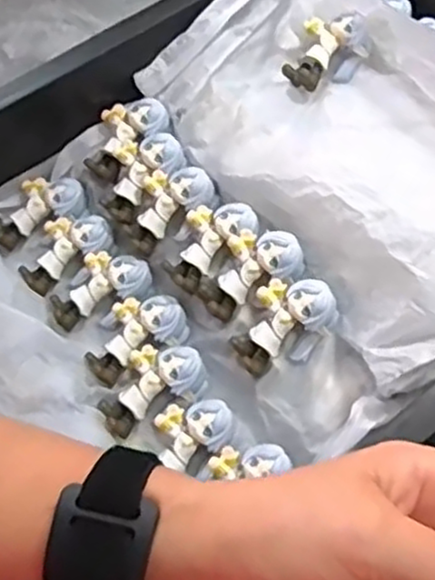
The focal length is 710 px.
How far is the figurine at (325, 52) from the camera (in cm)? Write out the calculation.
Edges: (282, 65), (356, 65)
Real size ≈ 5.0 cm
Apparent size = 356 − 282 = 74 px
Depth = focal length × real size / apparent size = 710 × 5.0 / 74 = 48.0 cm
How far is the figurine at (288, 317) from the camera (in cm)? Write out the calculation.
Edges: (242, 364), (329, 286)
Real size ≈ 6.5 cm
Apparent size = √((329 − 242)² + (364 − 286)²) = 117 px
Depth = focal length × real size / apparent size = 710 × 6.5 / 117 = 39.4 cm
